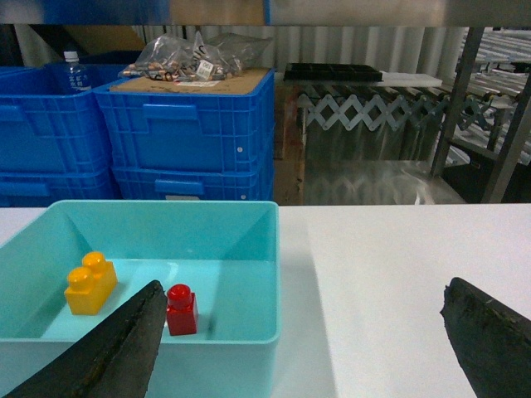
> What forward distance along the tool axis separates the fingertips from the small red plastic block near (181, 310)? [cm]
Around 18 centimeters.
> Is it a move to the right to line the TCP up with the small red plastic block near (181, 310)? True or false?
False.
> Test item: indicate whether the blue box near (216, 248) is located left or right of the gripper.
Left.
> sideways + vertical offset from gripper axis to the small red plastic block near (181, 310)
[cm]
Left 11 centimeters, down 21 centimeters.
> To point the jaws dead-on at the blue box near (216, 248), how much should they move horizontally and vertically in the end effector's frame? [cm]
Left 9 centimeters, down 23 centimeters.
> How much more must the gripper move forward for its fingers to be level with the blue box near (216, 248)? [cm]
Around 32 centimeters.
